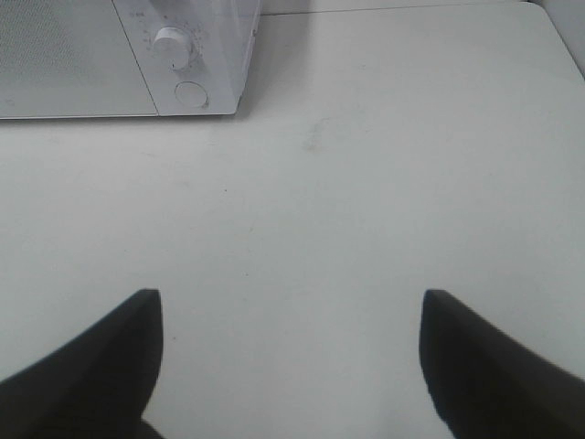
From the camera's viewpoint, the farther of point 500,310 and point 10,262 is point 10,262.
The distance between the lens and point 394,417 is 32.5 cm.
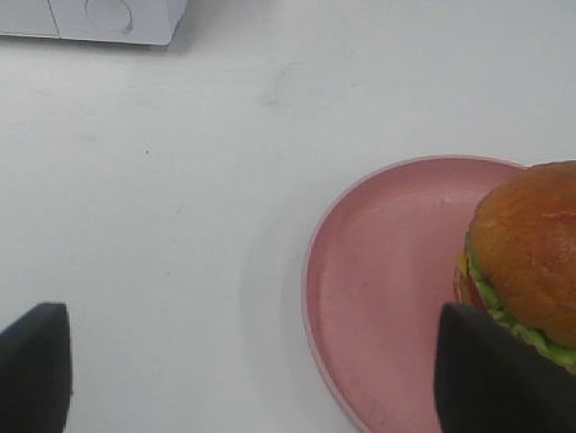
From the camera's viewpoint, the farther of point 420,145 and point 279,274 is point 420,145.
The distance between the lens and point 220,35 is 54.3 cm.
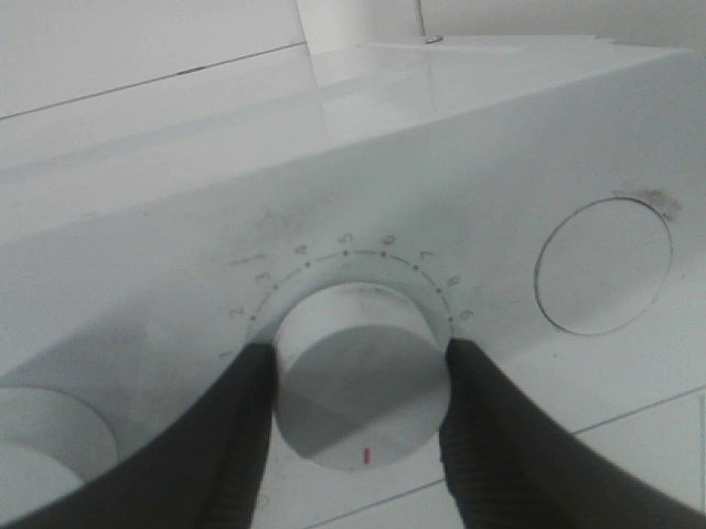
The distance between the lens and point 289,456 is 13.3 cm.
